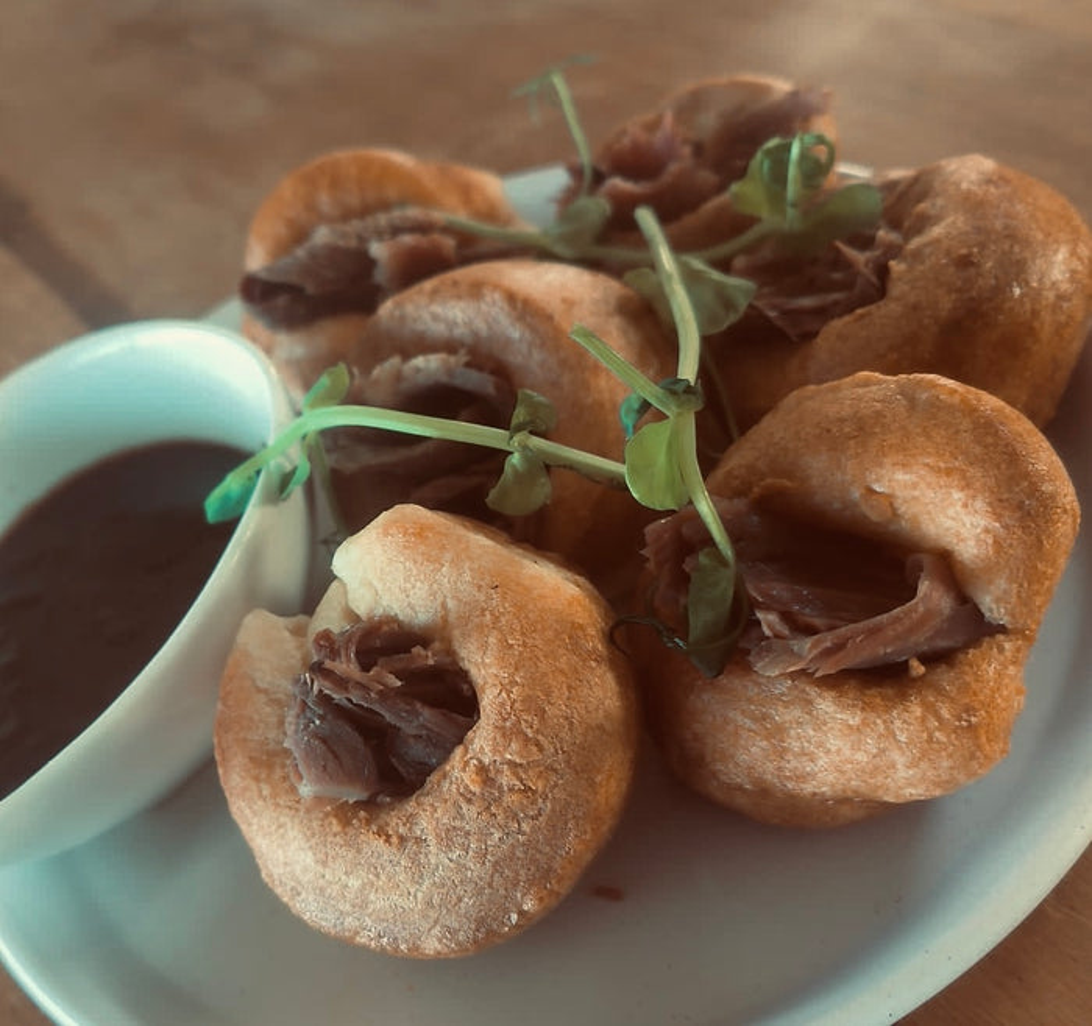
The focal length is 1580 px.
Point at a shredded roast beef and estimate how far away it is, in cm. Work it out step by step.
Position in the image: (821, 593)
Edges: (646, 549), (996, 630)
Size in pixels = √((996 - 646)² + (630 - 549)²) = 359 px
Physical size ≈ 4.6 cm
Distance from the camera = focal length × physical size / size in pixels = 1580 × 4.6 / 359 = 20.2 cm
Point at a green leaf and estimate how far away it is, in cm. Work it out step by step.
Position in the image: (710, 612)
Edges: (709, 675), (712, 546)
Size in pixels = √((712 - 709)² + (675 - 546)²) = 129 px
Physical size ≈ 1.7 cm
Distance from the camera = focal length × physical size / size in pixels = 1580 × 1.7 / 129 = 20.8 cm
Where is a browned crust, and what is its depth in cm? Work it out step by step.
Position in the image: (900, 501)
Edges: (769, 819), (982, 392)
Size in pixels = √((982 - 769)² + (819 - 392)²) = 477 px
Physical size ≈ 6.1 cm
Distance from the camera = focal length × physical size / size in pixels = 1580 × 6.1 / 477 = 20.2 cm
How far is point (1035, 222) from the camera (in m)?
0.238
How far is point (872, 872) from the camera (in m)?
0.212
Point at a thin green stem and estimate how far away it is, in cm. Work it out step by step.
Position in the image: (434, 431)
Edges: (241, 465), (624, 468)
Size in pixels = √((624 - 241)² + (468 - 465)²) = 383 px
Physical size ≈ 5.3 cm
Distance from the camera = focal length × physical size / size in pixels = 1580 × 5.3 / 383 = 21.9 cm
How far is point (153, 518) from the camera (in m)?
0.267
